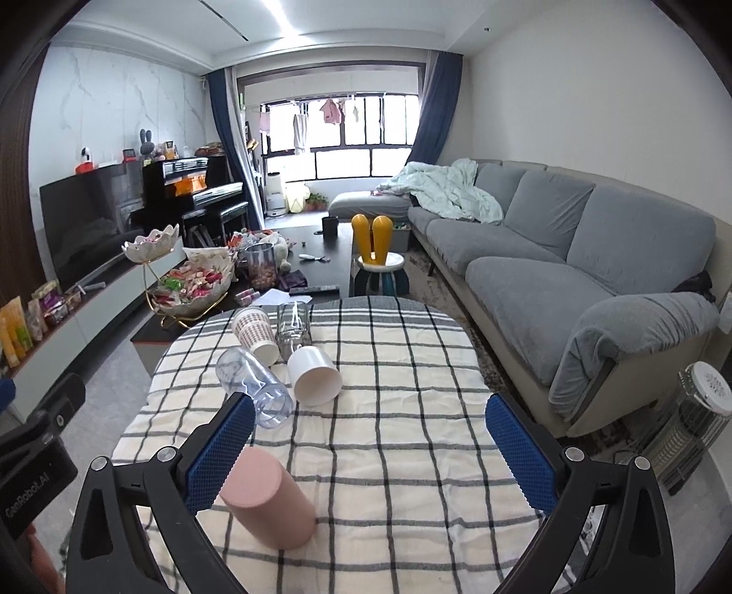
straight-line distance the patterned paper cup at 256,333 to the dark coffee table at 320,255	81.6 centimetres.
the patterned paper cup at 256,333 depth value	42.8 centimetres.
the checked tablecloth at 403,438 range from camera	32.2 centimetres.
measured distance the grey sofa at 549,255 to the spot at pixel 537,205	42.1 centimetres.
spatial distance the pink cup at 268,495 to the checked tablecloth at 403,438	20.0 centimetres.
